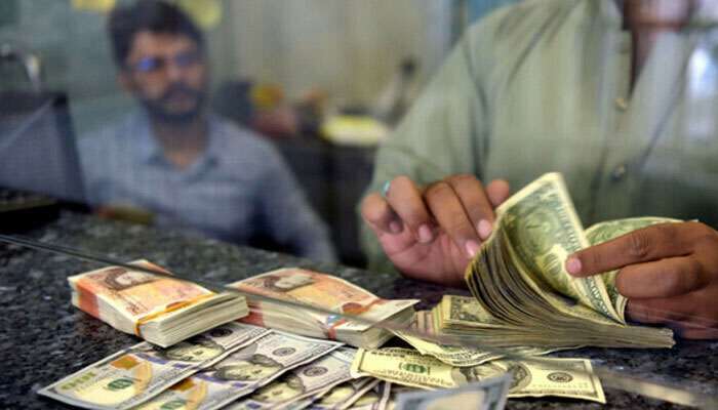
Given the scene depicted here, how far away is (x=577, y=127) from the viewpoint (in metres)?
1.15

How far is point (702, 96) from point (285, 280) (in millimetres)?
706

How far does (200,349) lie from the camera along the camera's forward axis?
73 cm

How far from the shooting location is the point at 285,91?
114 inches

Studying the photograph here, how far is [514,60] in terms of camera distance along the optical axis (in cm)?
115

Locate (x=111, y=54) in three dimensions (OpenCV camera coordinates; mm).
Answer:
(-789, -478, 2229)

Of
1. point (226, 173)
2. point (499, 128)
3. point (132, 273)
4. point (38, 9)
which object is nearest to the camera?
point (132, 273)

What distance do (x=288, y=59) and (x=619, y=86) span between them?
199 centimetres

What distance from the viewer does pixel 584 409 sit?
2.01 ft

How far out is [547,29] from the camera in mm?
1130

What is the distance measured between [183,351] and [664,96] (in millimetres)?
814

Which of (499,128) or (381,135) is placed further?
(381,135)

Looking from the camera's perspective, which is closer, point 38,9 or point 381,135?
point 38,9

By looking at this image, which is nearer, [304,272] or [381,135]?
[304,272]

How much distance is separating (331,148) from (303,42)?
0.50m

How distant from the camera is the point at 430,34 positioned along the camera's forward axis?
209 centimetres

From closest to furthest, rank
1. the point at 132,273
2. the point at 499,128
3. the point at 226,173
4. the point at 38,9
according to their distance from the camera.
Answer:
the point at 132,273
the point at 499,128
the point at 38,9
the point at 226,173

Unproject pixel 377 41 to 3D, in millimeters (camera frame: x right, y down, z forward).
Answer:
(69, -592, 2531)

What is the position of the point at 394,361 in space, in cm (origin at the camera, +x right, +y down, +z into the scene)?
(3, 15, 69)

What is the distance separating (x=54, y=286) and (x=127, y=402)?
379mm

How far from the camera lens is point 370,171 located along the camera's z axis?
1.95m

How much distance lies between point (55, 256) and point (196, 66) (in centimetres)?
151

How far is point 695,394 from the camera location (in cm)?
63
